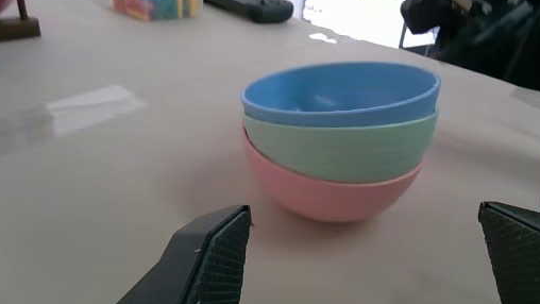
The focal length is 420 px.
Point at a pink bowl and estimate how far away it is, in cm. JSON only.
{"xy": [320, 200], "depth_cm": 26.4}
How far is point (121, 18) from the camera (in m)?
0.670
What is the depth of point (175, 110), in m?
0.417
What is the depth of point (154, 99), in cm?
43.1
